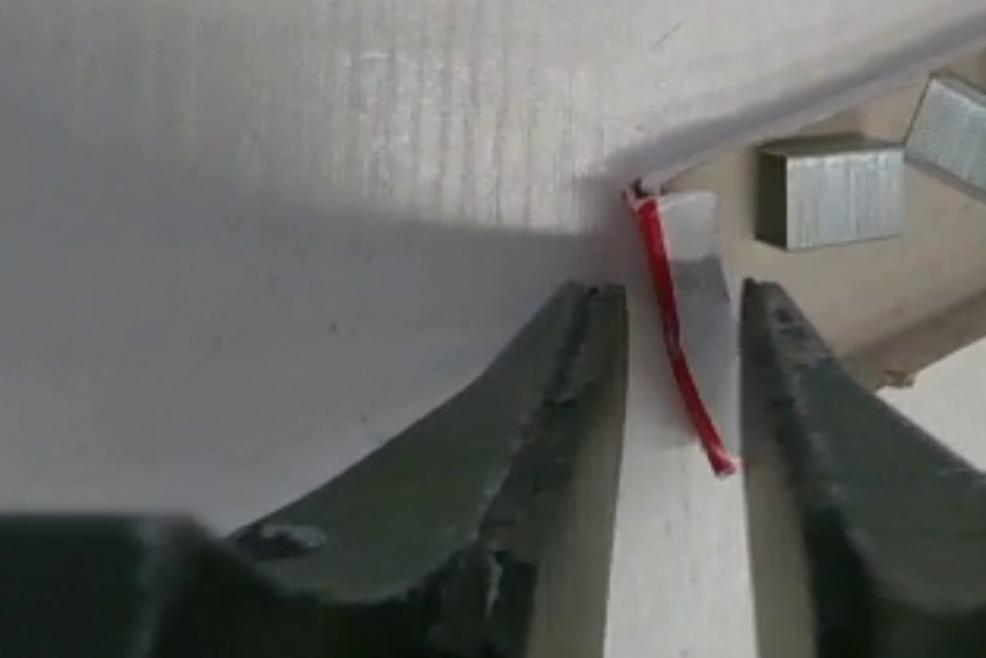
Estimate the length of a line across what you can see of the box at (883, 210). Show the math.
Physical size ≈ 4.2 cm
Edges: (824, 89), (951, 348)
Size in the image = √((951 − 824)² + (348 − 89)²) = 288 px
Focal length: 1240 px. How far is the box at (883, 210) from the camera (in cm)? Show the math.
Distance from the camera = focal length × physical size ÷ size in the image = 1240 × 4.2 ÷ 288 = 18.1 cm
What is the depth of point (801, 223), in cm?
15.8
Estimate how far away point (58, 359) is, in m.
0.128
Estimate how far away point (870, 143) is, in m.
0.163
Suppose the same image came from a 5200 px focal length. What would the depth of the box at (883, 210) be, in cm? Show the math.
Distance from the camera = focal length × physical size ÷ size in the image = 5200 × 4.2 ÷ 288 = 75.8 cm
